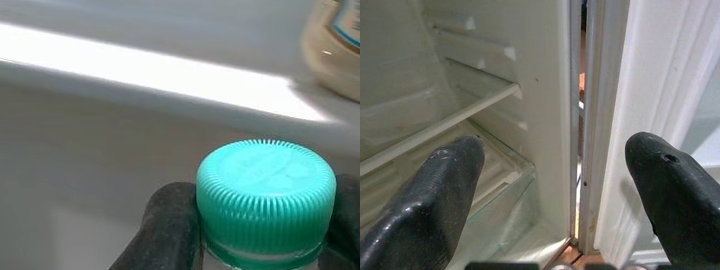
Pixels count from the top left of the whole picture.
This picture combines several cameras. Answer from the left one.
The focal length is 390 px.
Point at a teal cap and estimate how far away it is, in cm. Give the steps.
Pixel: (265, 201)
Opposite edges: (197, 206), (333, 206)
Size in the image = 333 - 197 = 136 px
Actual size ≈ 2.8 cm
Distance = focal length * actual size / size in the image = 390 * 2.8 / 136 = 8.0 cm
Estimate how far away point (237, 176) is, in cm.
8.1
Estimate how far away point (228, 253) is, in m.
0.080
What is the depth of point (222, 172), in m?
0.083
